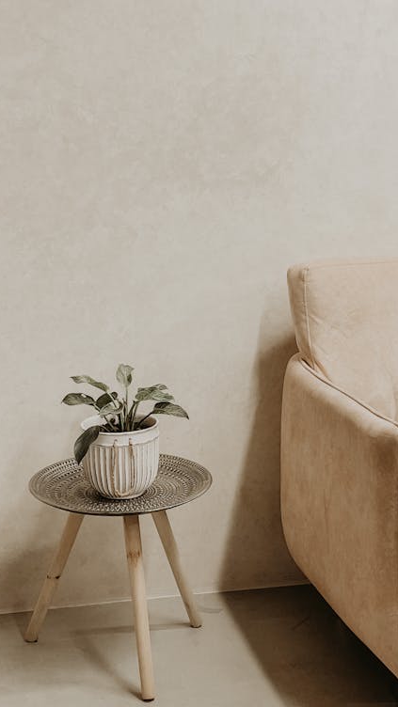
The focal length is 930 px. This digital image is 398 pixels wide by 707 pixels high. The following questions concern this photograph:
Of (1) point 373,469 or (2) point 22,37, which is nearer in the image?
(1) point 373,469

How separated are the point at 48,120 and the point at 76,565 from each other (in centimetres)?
106

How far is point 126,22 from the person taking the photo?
2091mm

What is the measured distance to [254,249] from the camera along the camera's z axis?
225cm

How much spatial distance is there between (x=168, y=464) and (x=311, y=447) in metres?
0.37

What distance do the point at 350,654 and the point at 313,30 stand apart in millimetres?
1441

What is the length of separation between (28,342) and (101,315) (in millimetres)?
181

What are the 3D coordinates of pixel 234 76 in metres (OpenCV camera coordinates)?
(0.08, -0.65, 2.16)

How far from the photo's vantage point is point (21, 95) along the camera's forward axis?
81.4 inches

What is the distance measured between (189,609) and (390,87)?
4.39ft

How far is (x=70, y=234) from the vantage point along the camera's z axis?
2145 mm

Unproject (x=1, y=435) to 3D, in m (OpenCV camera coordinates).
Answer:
(-0.47, 0.19, 2.19)

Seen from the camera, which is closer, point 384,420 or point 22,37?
point 384,420

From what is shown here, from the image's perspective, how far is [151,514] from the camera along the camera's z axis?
86.3 inches

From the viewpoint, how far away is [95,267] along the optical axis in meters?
2.17

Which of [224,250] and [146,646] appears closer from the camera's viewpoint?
[146,646]

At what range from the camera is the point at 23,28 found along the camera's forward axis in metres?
2.04

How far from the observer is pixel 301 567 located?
6.92ft

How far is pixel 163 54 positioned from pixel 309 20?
360 millimetres

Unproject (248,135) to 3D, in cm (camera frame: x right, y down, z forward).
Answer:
(12, -52, 220)

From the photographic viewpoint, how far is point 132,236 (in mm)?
2178
